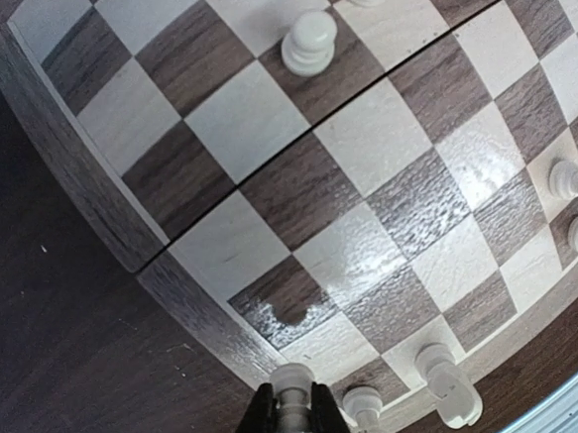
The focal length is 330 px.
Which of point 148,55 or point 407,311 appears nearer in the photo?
point 148,55

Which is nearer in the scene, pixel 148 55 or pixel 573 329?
pixel 148 55

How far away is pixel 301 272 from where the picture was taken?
0.116 m

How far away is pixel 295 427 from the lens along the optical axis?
0.074m

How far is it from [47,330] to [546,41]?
28.7cm

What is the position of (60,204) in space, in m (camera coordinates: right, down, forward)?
(-0.109, -0.006, 0.135)

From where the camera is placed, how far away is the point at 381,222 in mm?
112

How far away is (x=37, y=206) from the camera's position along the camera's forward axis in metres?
0.135

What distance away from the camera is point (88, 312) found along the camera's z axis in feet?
0.491

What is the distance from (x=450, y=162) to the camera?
10.6cm

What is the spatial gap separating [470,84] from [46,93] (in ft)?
0.508

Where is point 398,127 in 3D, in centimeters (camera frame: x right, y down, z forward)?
(3.6, -2.9, 10.3)

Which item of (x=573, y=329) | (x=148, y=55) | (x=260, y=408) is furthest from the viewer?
(x=573, y=329)

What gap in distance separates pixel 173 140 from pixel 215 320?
68mm

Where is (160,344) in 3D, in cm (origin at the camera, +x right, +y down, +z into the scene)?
(-6.6, 6.5, 15.4)

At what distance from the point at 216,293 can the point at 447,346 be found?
0.327 feet

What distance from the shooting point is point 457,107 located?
0.332 ft

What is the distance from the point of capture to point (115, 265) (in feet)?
0.468

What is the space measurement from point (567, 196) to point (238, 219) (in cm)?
12.9

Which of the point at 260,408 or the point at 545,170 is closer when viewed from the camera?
the point at 260,408

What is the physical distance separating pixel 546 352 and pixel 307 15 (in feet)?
0.764

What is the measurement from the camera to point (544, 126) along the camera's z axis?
0.102m

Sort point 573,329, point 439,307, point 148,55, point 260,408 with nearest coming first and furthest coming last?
1. point 260,408
2. point 148,55
3. point 439,307
4. point 573,329
